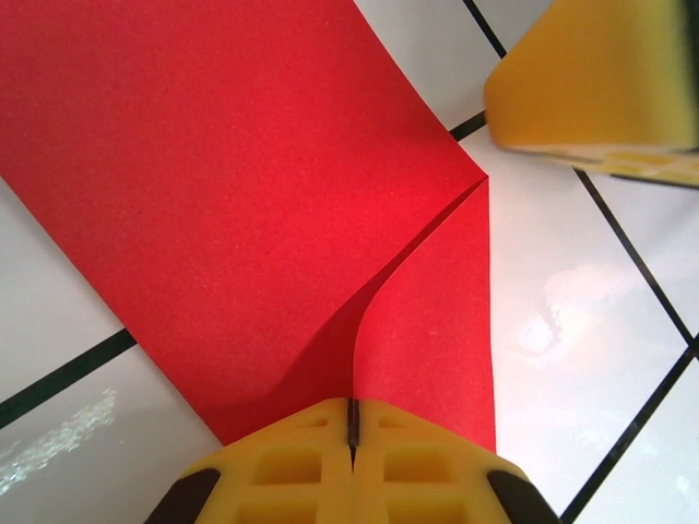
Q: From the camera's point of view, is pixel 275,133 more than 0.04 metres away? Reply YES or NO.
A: YES
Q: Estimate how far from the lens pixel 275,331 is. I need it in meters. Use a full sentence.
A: The estimated depth of pixel 275,331 from the camera is 0.095 metres.
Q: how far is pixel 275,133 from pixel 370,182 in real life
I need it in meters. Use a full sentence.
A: Taking depth into account, pixel 370,182 and pixel 275,133 are 0.026 metres apart.
